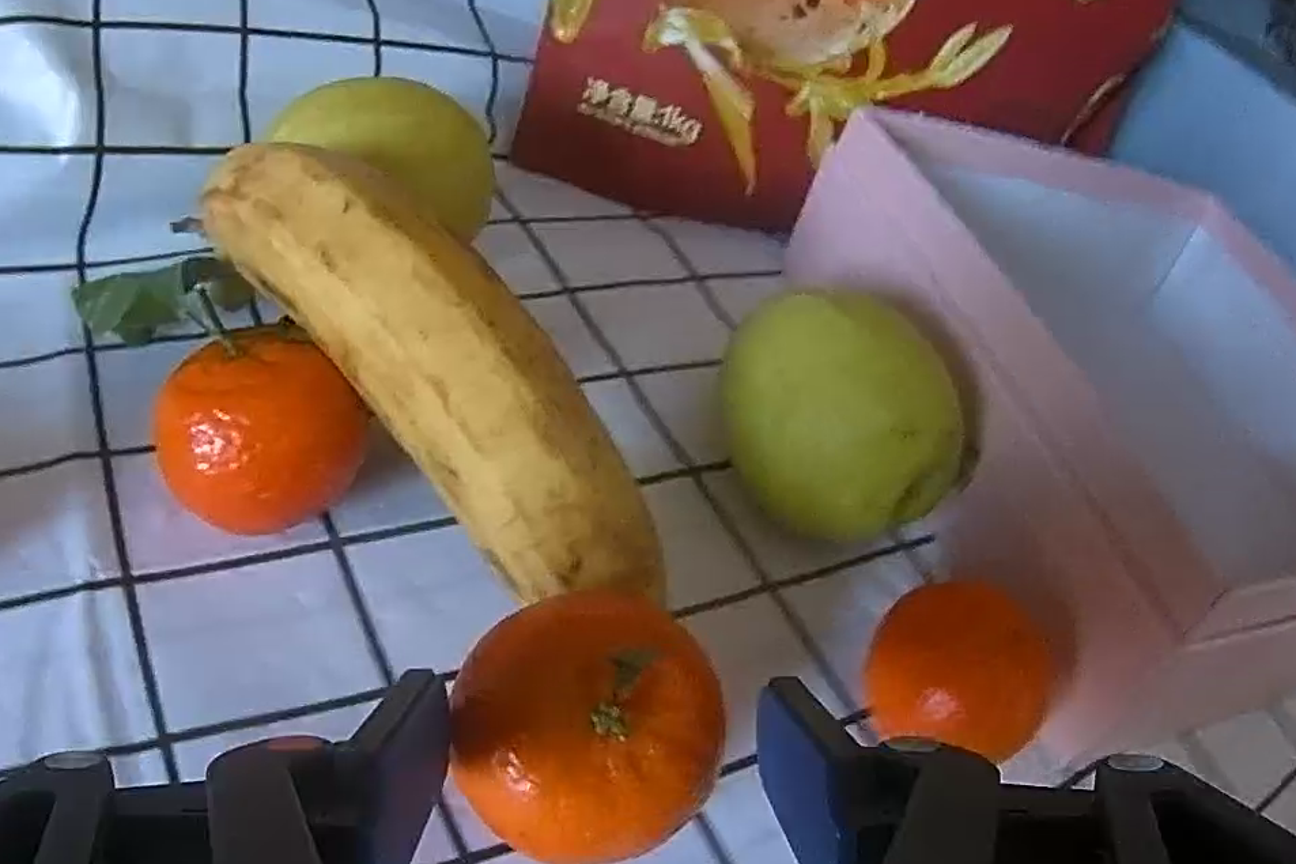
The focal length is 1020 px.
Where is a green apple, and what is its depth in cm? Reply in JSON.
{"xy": [841, 406], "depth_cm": 22.4}
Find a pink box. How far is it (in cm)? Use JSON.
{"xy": [1225, 516], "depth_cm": 30.9}
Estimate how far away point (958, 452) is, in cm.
23.5
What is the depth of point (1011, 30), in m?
0.312
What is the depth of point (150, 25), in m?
0.256
